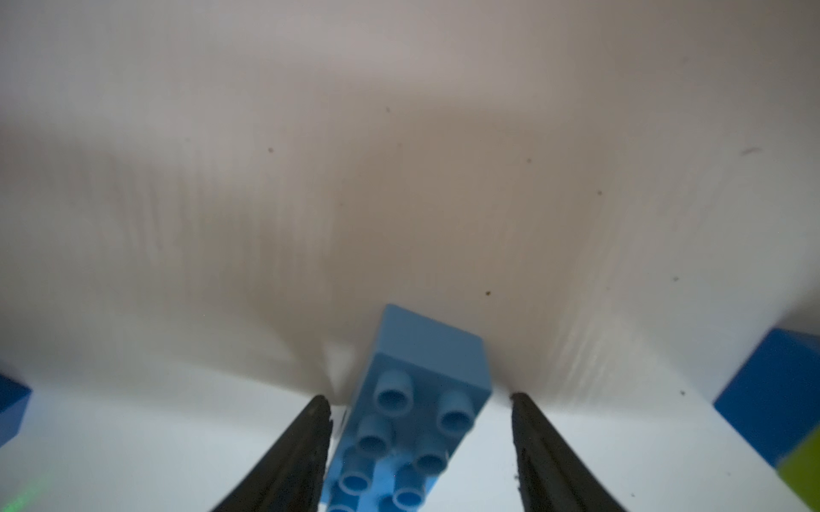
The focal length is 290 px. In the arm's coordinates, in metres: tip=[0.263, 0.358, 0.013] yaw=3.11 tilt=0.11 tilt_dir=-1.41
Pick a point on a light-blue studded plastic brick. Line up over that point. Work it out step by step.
Light-blue studded plastic brick: pixel (425, 388)
Spot straight below the gripper: (414, 416)
Gap right in the image ≈ 0.003 m
Gap up in the image ≈ 0.024 m
Image right, in the arm's axes = (cos(yaw), sin(yaw)) = (cos(3.11), sin(3.11)) = (-1.000, 0.032)
Image up, in the arm's axes = (-sin(yaw), cos(yaw)) = (-0.032, -1.000)
Move = gap right × image right + gap up × image up = 0.003 × (-1.000, 0.032) + 0.024 × (-0.032, -1.000) = (-0.004, -0.024) m
Target = tip + move = (0.263, 0.358) + (-0.004, -0.024) = (0.259, 0.334) m
Length of the move = √((-0.004)² + (-0.024)²) = 0.024 m
Lined up to begin with (within 0.02 m)? 0.024 ≥ 0.02, so no
